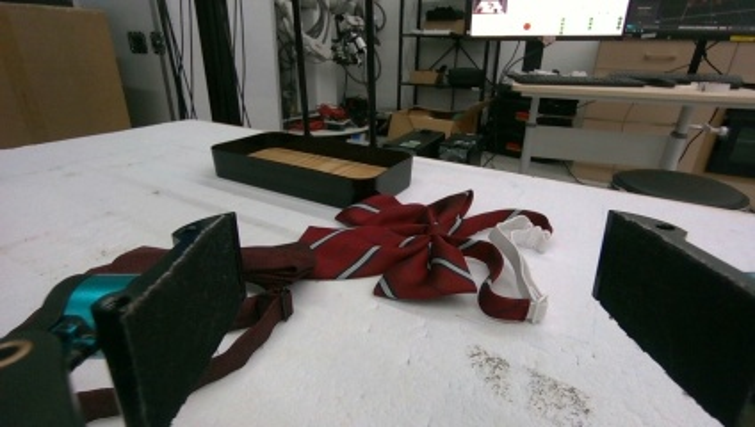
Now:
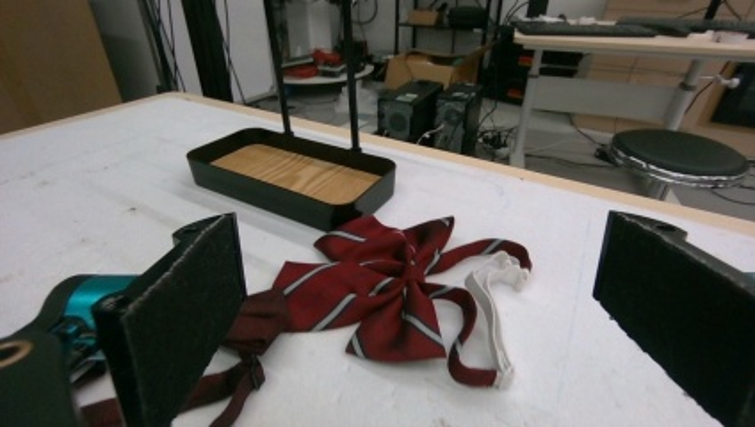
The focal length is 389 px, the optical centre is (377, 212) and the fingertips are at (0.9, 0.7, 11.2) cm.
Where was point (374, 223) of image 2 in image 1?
[394, 201]
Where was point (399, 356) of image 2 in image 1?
[430, 292]
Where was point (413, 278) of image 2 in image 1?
[438, 233]
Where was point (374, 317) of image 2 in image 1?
[401, 265]
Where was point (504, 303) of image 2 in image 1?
[529, 259]
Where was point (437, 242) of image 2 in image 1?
[457, 209]
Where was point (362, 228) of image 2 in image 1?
[383, 203]
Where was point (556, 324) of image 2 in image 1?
[583, 275]
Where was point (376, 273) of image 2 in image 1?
[399, 235]
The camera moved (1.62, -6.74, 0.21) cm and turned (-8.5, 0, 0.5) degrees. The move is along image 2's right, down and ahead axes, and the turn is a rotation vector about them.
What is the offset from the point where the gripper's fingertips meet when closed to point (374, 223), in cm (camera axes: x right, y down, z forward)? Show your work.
Match in image 1: (394, 201)
Lens distortion: small
Without the rotation = (394, 201) rotated by (8.5, 0, -0.5) degrees = (394, 142)
Shift in y = 142 − 223 = -81 px
Pixels from centre = 142 − 212 = -70 px
Depth = (focal length × move down − pixels from centre × move ahead) ÷ shift = (389 × (-6.74) − (-70) × 0.21) ÷ (-81) = (-2621.86 − (-14.7)) ÷ (-81) = -2607.16 ÷ (-81) = 32.2 cm
Right of the camera = (x − centre x) × depth ÷ focal length = (374 − 377) × 32.2 ÷ 389 = -0.2 cm
Down from the camera = (y − centre y) × depth ÷ focal length = (223 − 212) × 32.2 ÷ 389 = 0.9 cm
Offset = (right, down, depth) − fingertips = (-0.2, 0.9, 32.2) − (0.9, 0.7, 11.2) = (-1.1, 0.2, 21.0) cm
Between the fingers? no
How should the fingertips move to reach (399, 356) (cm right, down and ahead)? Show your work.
Match in image 1: (430, 292)
Lens distortion: small
Without the rotation = (430, 292) rotated by (8.5, 0, -0.5) degrees = (429, 233)
Shift in y = 233 − 356 = -123 px
Pixels from centre = 233 − 212 = 21 px
Depth = (focal length × move down − pixels from centre × move ahead) ÷ shift = (389 × (-6.74) − 21 × 0.21) ÷ (-123) = (-2621.86 − 4.41) ÷ (-123) = -2626.27 ÷ (-123) = 21.4 cm
Right of the camera = (x − centre x) × depth ÷ focal length = (399 − 377) × 21.4 ÷ 389 = 1.2 cm
Down from the camera = (y − centre y) × depth ÷ focal length = (356 − 212) × 21.4 ÷ 389 = 7.9 cm
Offset = (right, down, depth) − fingertips = (1.2, 7.9, 21.4) − (0.9, 0.7, 11.2) = (0.3, 7.2, 10.2) cm
Between the fingers? no
